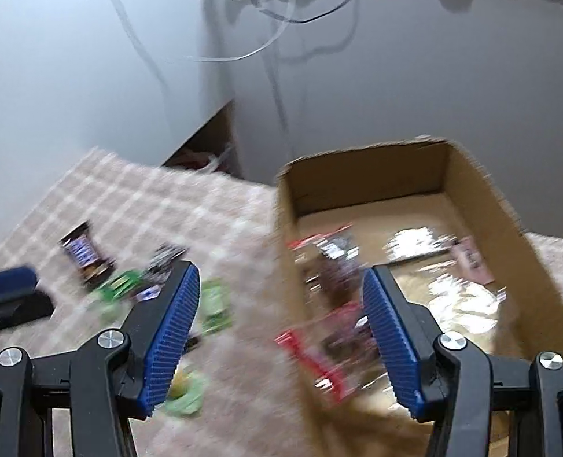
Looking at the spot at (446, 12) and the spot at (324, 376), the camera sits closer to the spot at (324, 376).
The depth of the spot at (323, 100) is 70.7 centimetres.
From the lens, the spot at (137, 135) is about 58.1 centimetres away.
